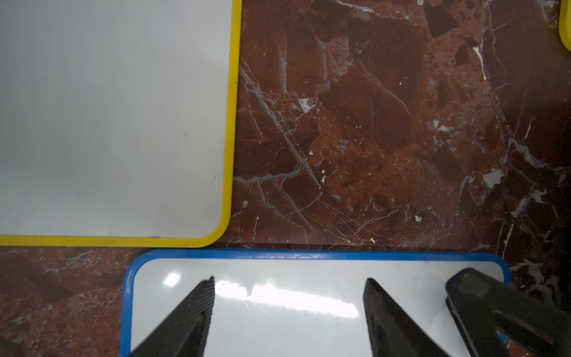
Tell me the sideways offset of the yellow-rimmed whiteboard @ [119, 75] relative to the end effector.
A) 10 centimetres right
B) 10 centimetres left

B

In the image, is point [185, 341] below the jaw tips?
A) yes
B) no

A

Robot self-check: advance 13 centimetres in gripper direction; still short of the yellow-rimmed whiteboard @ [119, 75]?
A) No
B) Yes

A

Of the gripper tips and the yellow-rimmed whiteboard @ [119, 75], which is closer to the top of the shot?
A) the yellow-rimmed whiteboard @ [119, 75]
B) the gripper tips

A

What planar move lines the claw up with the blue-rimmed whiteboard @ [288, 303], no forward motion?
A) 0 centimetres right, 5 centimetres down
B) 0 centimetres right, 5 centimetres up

A

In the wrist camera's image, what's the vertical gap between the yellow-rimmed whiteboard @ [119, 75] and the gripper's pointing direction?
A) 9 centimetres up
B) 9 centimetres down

A

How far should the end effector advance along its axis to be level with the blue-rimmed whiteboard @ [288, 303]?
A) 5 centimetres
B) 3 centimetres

B

